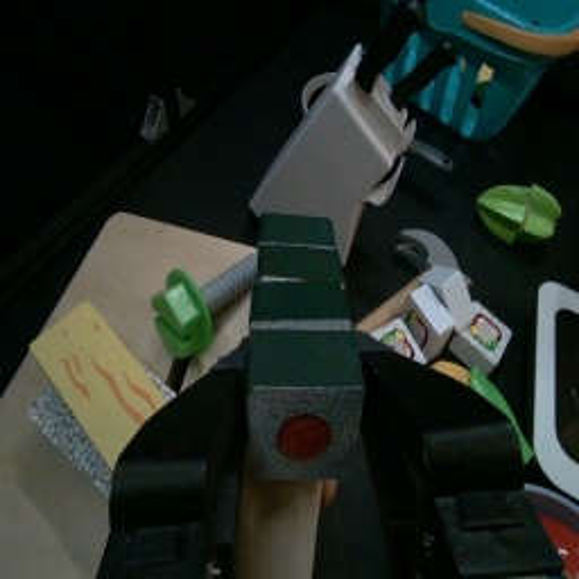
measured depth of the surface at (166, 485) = 69 mm
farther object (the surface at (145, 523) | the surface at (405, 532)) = the surface at (405, 532)
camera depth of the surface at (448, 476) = 71 mm
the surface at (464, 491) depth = 72 mm
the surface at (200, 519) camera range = 69 mm
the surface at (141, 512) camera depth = 69 mm
